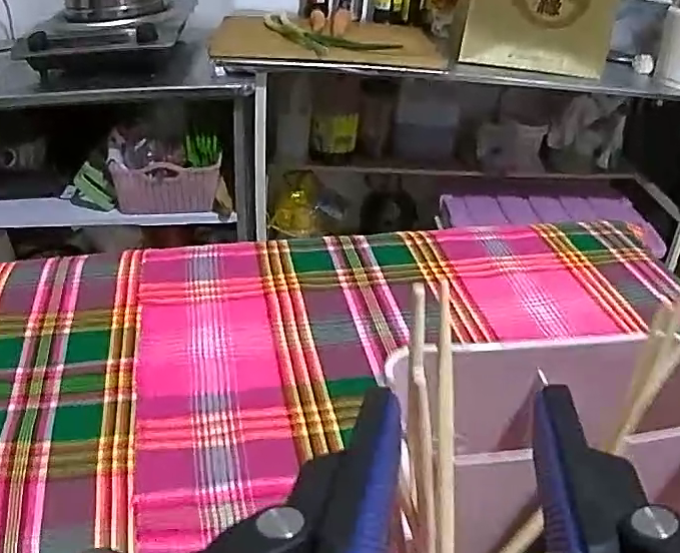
Prompt: The point at (x=664, y=163) to the table at pixel (x=2, y=378), how far?
Response: Roughly 156.2 cm

Prompt: What distance is the table at pixel (x=2, y=378) from the camera at?
Response: Roughly 41.6 cm

Prompt: the depth at the point at (x=173, y=19)?
Response: Roughly 110.1 cm

